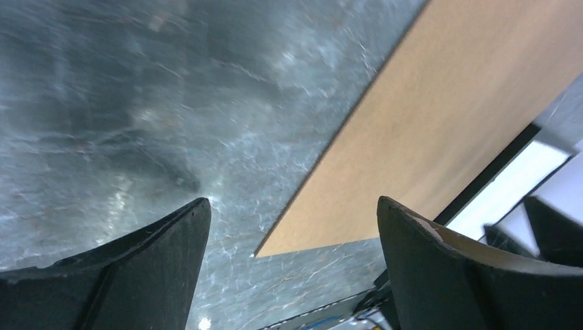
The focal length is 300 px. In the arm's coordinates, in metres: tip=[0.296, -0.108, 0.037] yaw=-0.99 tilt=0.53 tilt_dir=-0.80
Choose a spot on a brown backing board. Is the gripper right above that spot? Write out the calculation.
Brown backing board: pixel (487, 60)
Spot straight below the gripper: (268, 169)
Offset right in the image ~ 0.172 m
Offset up in the image ~ 0.023 m
Image right, in the arm's axes = (cos(yaw), sin(yaw)) = (cos(-0.99), sin(-0.99)) = (0.549, -0.836)
Image up, in the arm's axes = (-sin(yaw), cos(yaw)) = (0.836, 0.549)
Move = offset right * image right + offset up * image up = 0.172 * (0.549, -0.836) + 0.023 * (0.836, 0.549) = (0.114, -0.131) m
Goal = tip + move = (0.296, -0.108) + (0.114, -0.131) = (0.410, -0.239) m
Distance to move = sqrt(0.114**2 + (-0.131)**2) = 0.174 m
Lined up (within 0.02 m)? 0.174 >= 0.02, so no
